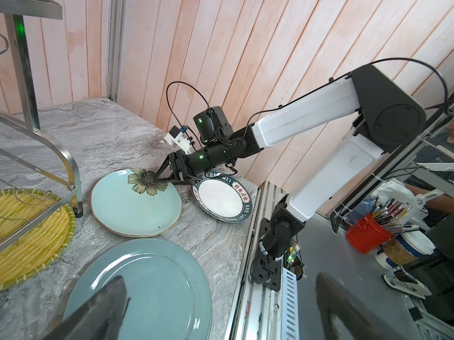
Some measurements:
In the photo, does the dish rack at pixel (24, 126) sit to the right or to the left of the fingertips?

Left.

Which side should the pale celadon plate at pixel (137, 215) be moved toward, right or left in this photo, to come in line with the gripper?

Right.

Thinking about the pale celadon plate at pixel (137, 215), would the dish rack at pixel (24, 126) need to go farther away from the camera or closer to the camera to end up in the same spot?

Farther.

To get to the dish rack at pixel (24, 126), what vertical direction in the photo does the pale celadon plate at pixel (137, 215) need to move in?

Up.

